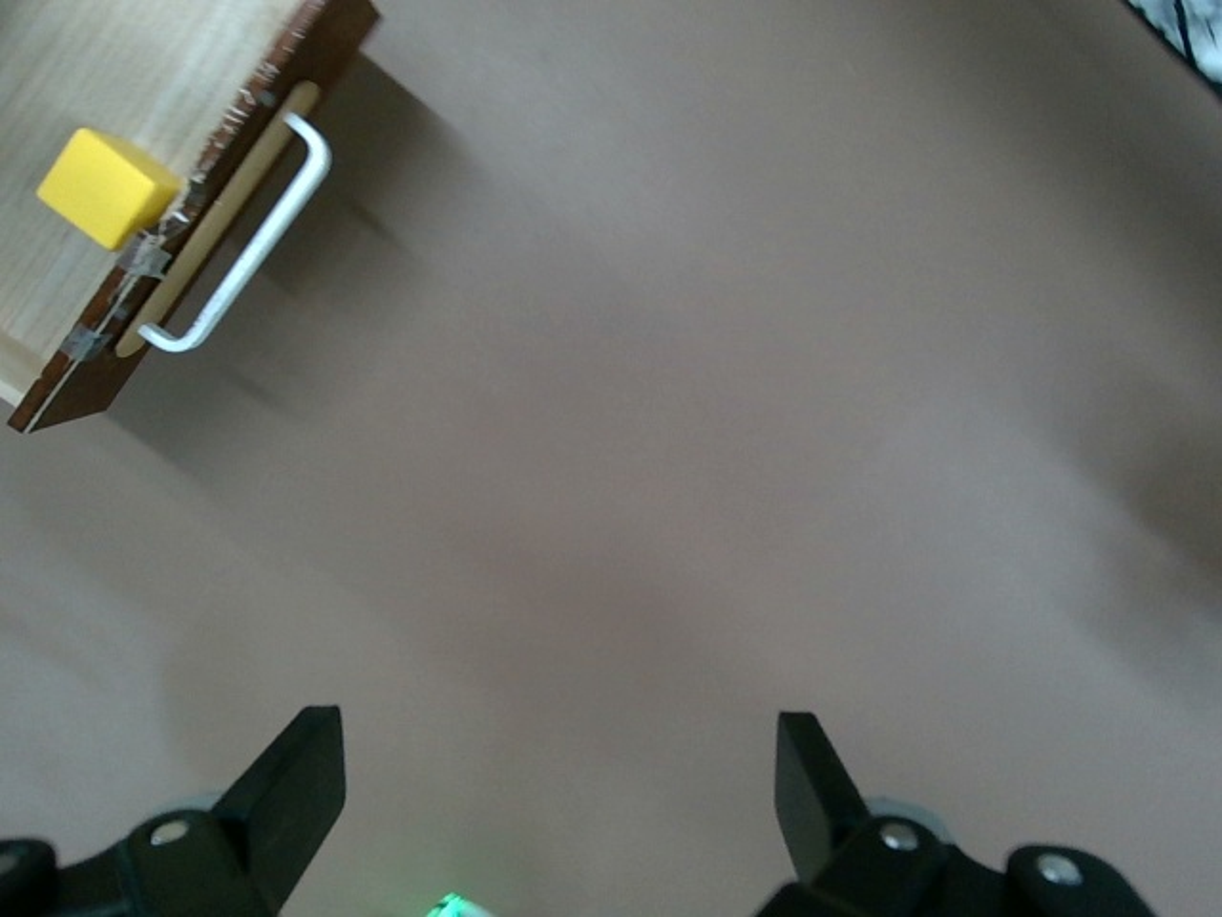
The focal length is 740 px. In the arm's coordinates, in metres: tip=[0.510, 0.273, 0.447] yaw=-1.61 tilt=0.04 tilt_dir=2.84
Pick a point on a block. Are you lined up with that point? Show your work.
Block: at (107, 188)
Spot straight below the gripper: (603, 446)
Offset right in the image ≈ -0.275 m
Offset up in the image ≈ 0.175 m
Image right, in the arm's axes = (cos(yaw), sin(yaw)) = (cos(-1.61), sin(-1.61)) = (-0.039, -0.999)
Image up, in the arm's axes = (-sin(yaw), cos(yaw)) = (0.999, -0.039)
Move = offset right · image right + offset up · image up = -0.275 · (-0.039, -0.999) + 0.175 · (0.999, -0.039) = (0.186, 0.268) m
New position = tip + move = (0.510, 0.273) + (0.186, 0.268) = (0.696, 0.541) m
Distance to move = √(0.186² + 0.268²) = 0.326 m
Lined up (within 0.02 m)? 0.326 ≥ 0.02, so no
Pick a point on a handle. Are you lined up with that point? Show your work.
Handle: at (239, 268)
Spot straight below the gripper: (603, 446)
Offset right in the image ≈ -0.216 m
Offset up in the image ≈ 0.133 m
Image right, in the arm's axes = (cos(yaw), sin(yaw)) = (cos(-1.61), sin(-1.61)) = (-0.039, -0.999)
Image up, in the arm's axes = (-sin(yaw), cos(yaw)) = (0.999, -0.039)
Move = offset right · image right + offset up · image up = -0.216 · (-0.039, -0.999) + 0.133 · (0.999, -0.039) = (0.141, 0.211) m
New position = tip + move = (0.510, 0.273) + (0.141, 0.211) = (0.651, 0.484) m
Distance to move = √(0.141² + 0.211²) = 0.254 m
Lined up (within 0.02 m)? 0.254 ≥ 0.02, so no
